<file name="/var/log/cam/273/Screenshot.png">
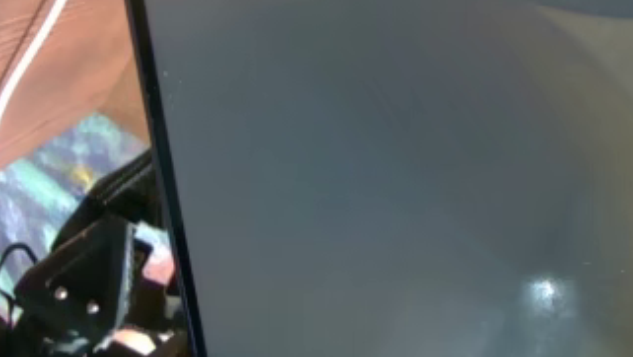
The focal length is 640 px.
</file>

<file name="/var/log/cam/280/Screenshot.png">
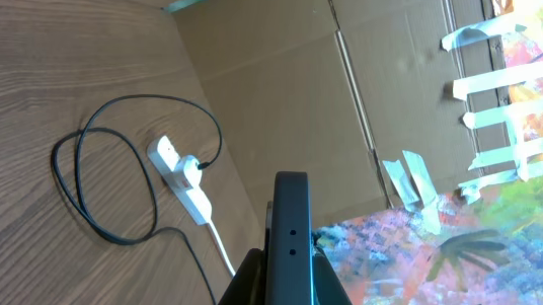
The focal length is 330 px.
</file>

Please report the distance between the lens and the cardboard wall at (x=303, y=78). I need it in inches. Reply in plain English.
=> As far as I can tell, the cardboard wall at (x=303, y=78) is 38.4 inches from the camera.
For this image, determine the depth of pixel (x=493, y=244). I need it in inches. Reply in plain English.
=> Looking through the camera, pixel (x=493, y=244) is about 43.7 inches away.
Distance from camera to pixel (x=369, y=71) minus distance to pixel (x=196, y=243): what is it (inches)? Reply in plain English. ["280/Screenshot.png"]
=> Relative to the camera, pixel (x=369, y=71) is deeper than pixel (x=196, y=243) by 11.7 inches.
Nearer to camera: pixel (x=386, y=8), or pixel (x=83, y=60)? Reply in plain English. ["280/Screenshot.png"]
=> The nearer to the camera, of pixel (x=386, y=8) and pixel (x=83, y=60), is pixel (x=83, y=60).
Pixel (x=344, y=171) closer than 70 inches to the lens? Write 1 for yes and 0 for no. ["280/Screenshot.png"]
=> 1
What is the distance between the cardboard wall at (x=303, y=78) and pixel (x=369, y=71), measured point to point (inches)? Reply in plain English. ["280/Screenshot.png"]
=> The Euclidean distance from the cardboard wall at (x=303, y=78) to pixel (x=369, y=71) measures 7.6 inches.
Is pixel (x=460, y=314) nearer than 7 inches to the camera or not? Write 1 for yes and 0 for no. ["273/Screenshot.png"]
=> 1
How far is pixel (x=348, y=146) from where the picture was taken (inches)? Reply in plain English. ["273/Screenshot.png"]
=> Pixel (x=348, y=146) sits 2.8 inches from the camera.
